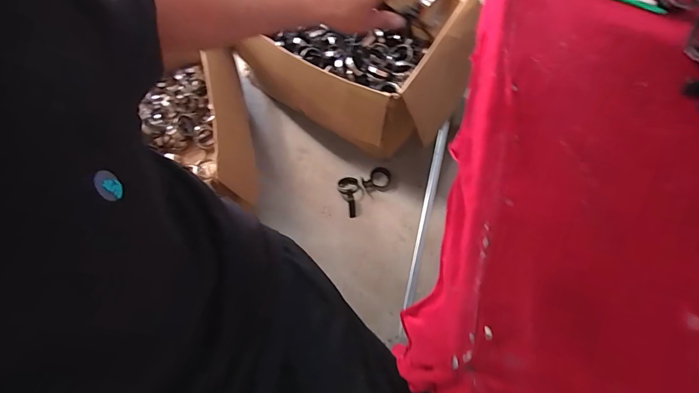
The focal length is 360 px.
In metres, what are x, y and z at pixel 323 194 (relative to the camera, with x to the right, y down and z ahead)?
(-0.084, -0.006, 1.181)

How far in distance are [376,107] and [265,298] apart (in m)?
0.620

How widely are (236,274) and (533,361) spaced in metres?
0.354

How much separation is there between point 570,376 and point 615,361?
5.2cm

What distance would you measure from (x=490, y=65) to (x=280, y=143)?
32.33 inches

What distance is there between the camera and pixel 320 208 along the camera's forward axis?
117.1 cm

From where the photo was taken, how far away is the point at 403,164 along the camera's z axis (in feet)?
4.021

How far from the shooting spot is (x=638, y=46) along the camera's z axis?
1.720 ft

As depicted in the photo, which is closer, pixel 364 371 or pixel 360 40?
pixel 364 371

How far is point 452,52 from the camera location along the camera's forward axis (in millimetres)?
1012

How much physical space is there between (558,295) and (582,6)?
1.478 feet

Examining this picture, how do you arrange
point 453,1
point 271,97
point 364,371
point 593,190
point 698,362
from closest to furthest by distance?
point 698,362, point 593,190, point 364,371, point 453,1, point 271,97

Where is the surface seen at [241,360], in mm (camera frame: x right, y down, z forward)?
(-131, 199, 439)

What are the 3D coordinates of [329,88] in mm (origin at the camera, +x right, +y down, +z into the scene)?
(-54, -285, 962)

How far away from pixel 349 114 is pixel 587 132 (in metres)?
0.642

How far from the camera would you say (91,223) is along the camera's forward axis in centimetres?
40.6

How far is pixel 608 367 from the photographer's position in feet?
1.226

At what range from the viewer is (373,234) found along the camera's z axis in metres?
1.146

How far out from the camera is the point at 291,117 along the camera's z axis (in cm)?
134.7

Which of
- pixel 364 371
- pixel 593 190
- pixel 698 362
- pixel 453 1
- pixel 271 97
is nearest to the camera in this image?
pixel 698 362

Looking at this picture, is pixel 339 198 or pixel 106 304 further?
pixel 339 198

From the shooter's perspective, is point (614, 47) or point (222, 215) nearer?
point (222, 215)

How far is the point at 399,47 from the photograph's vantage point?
118.8 centimetres
